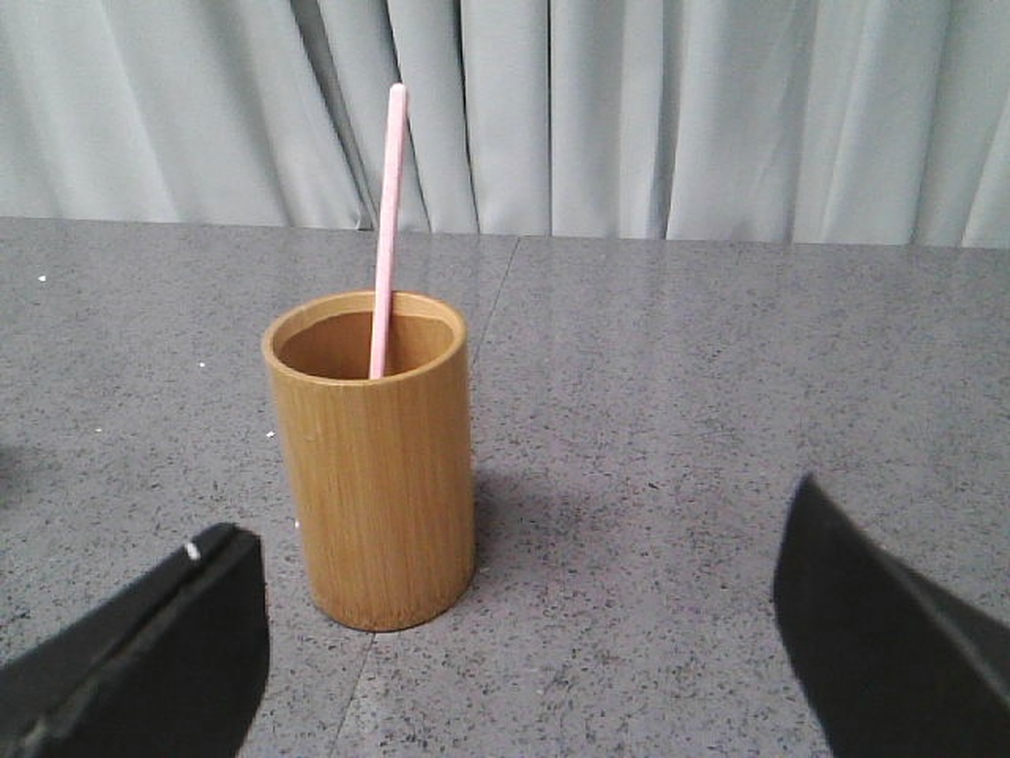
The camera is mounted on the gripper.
**Question:** To grasp the bamboo cylinder at pixel (376, 449), what opening width is needed (cm)?
**Answer:** 7.4

**Question:** Compute the real length of the bamboo cylinder at pixel (376, 449). In cm, please.
**Answer:** 14.9

